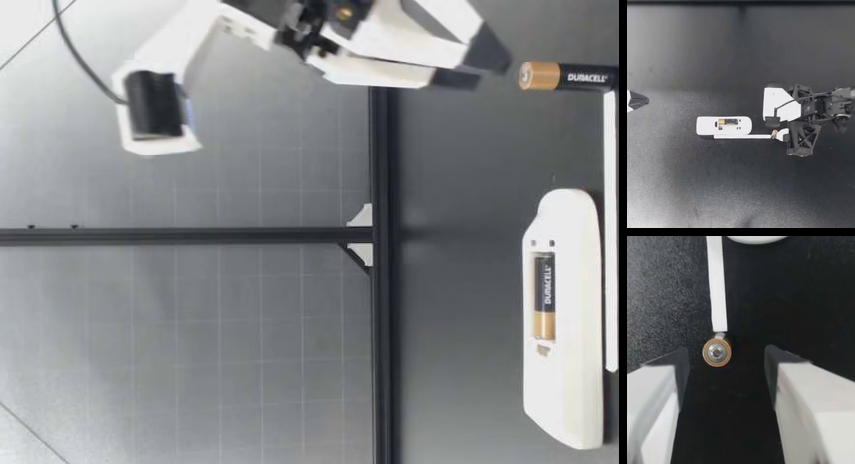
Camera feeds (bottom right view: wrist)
From this vantage point, how far off is the point at (787, 287) (cm)? Format: JSON
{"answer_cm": 21.9}

Distance from camera: which is greater, the battery near (717, 352) or the point at (630, 365)? Format: JSON
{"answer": "point at (630, 365)"}

Find the depth of the point at (752, 420). (Unit: cm) Format: JSON
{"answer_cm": 22.7}

closer to camera: the point at (796, 297) or the point at (725, 346)? Format: JSON
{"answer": "point at (725, 346)"}

is the point at (644, 264) further away than 40 cm from cam
Format: JSON
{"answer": false}

